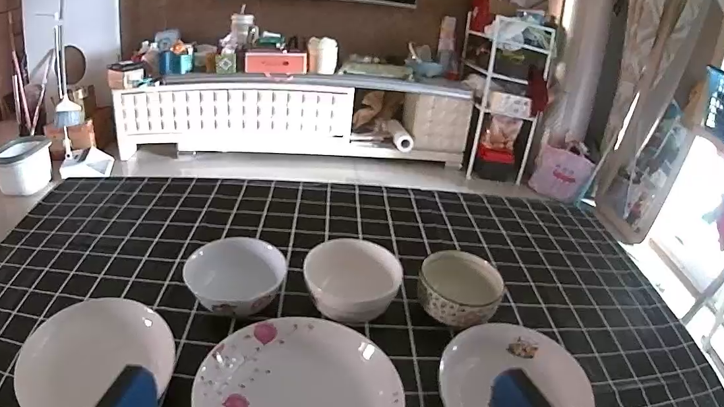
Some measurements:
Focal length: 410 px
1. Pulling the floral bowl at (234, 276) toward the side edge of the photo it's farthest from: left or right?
right
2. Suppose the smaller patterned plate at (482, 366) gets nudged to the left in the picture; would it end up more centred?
yes
